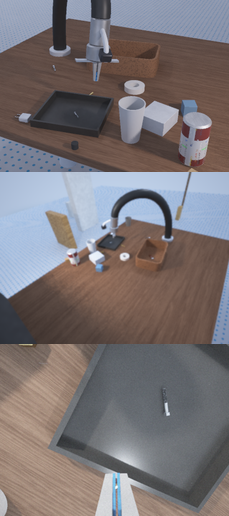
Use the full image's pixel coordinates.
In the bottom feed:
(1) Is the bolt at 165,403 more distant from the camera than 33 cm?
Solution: no
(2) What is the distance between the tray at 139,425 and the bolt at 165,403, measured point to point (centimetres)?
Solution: ~3.8 cm
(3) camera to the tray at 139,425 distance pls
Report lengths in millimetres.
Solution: ~196 mm
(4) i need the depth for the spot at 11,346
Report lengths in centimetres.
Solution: ~16.2 cm
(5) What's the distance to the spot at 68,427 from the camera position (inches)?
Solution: ~7.3 in
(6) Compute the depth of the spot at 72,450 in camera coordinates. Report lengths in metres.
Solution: ~0.179 m
